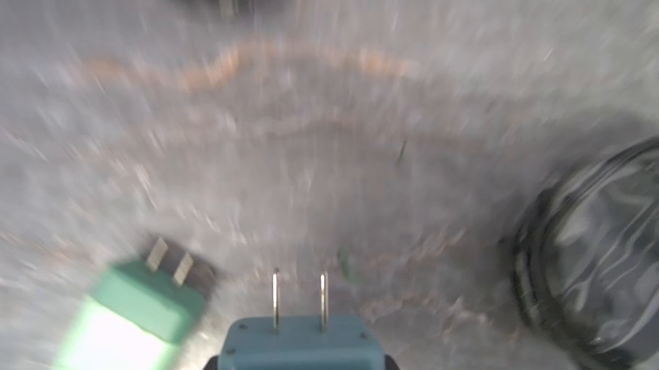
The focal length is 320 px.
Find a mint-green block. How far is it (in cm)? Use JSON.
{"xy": [138, 292], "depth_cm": 13.1}
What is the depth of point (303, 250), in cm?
15.8
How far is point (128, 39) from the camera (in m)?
0.163
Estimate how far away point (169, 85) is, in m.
0.162
